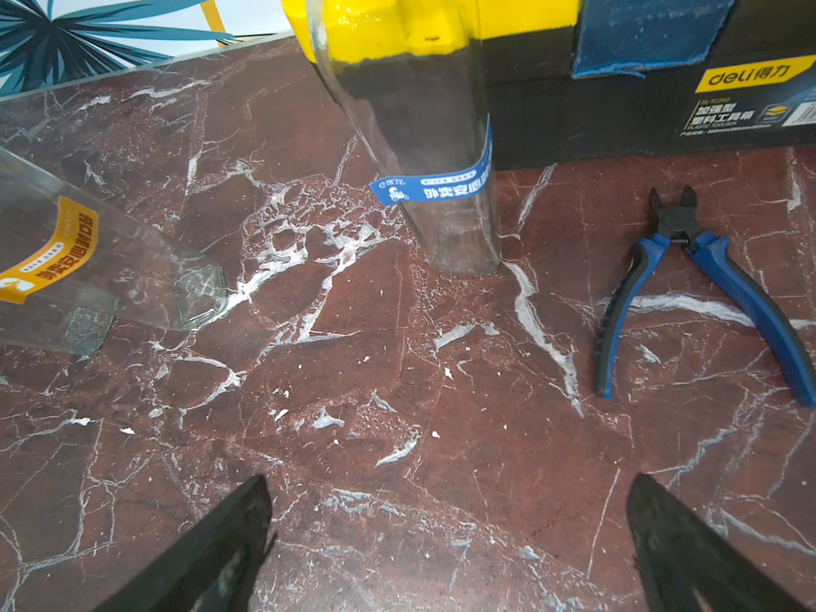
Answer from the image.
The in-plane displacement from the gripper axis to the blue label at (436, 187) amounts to 0.01 m to the left and 0.05 m up.
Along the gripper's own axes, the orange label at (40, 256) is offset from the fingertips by 0.23 m to the left, 0.01 m up and 0.12 m forward.
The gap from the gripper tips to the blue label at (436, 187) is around 0.12 m.
